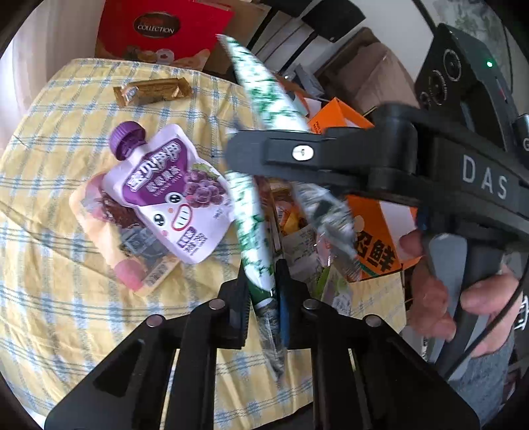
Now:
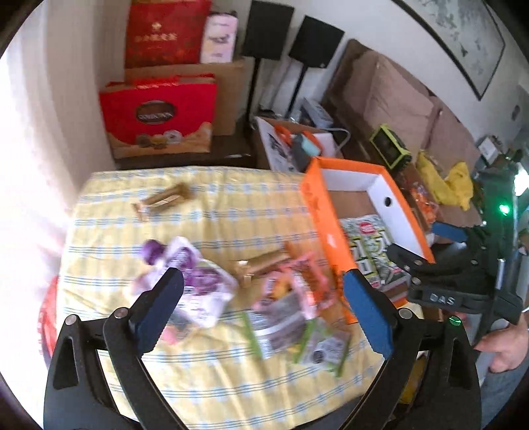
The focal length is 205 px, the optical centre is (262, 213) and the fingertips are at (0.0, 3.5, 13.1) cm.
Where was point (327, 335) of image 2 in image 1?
[341, 290]
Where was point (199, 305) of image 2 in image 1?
[189, 223]
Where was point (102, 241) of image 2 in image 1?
[59, 129]
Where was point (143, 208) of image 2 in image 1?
[130, 91]
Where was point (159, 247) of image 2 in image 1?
[141, 132]
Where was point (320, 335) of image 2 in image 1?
[335, 288]
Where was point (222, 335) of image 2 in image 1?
[211, 279]
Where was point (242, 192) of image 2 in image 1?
[247, 108]
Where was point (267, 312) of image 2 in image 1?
[280, 247]
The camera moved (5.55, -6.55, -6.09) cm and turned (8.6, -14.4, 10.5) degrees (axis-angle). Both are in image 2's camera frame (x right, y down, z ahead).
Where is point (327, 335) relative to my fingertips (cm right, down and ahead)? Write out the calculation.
Match in image 1: (341, 290)
Lens distortion: large, but it has little effect on this depth
Corrected for the turn = (341, 290) rotated by (-8.6, 14.4, -10.5) degrees = (437, 318)
Shift in x = 437 − 327 = 110 px
Pixels from centre = 437 − 262 = 175 px
Depth = (focal length × move right − pixels from centre × move ahead) ÷ shift = (205 × 5.55 − 175 × (-6.09)) ÷ 110 = (1137.75 − (-1065.75)) ÷ 110 = 2203.5 ÷ 110 = 20.0 cm
Right of the camera ≈ 7.7 cm
Down from the camera ≈ 14.3 cm
From the fingertips = (right, down, depth) − fingertips = (7.7, 14.3, 20.0) − (0.0, 3.5, 13.1) = (7.7, 10.8, 6.9) cm
Between the fingers? no
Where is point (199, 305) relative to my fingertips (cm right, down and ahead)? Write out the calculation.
Match in image 1: (189, 223)
Lens distortion: too large to triangulate
Depth by eye ≈ 19.1 cm
Right of the camera ≈ -6.6 cm
Down from the camera ≈ 9.6 cm
From the fingertips = (right, down, depth) − fingertips = (-6.6, 9.6, 19.1) − (0.0, 3.5, 13.1) = (-6.6, 6.1, 6.0) cm
Between the fingers? no
